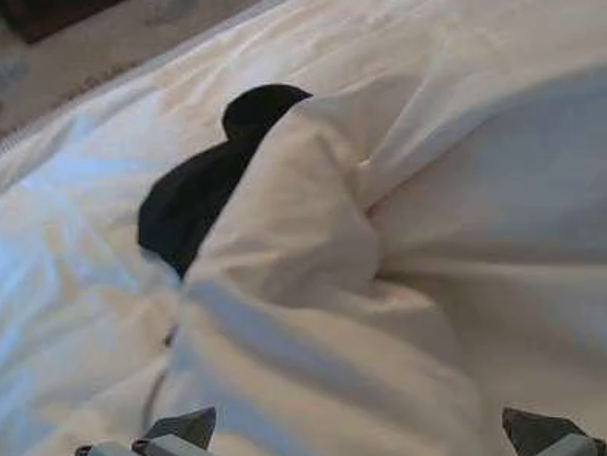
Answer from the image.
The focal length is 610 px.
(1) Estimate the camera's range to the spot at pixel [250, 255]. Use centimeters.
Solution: 28.7 cm, roughly.
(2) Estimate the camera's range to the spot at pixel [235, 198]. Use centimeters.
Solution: 34.2 cm, roughly.
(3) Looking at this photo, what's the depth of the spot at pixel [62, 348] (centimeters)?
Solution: Depth: 57.5 cm.
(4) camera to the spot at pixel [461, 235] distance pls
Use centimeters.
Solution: About 32.7 cm from the camera.
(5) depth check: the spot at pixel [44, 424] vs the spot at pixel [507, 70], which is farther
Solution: The farther one is the spot at pixel [44, 424].
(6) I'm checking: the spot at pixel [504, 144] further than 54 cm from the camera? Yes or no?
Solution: no
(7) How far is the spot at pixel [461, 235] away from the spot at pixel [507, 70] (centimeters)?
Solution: Around 8.7 cm.
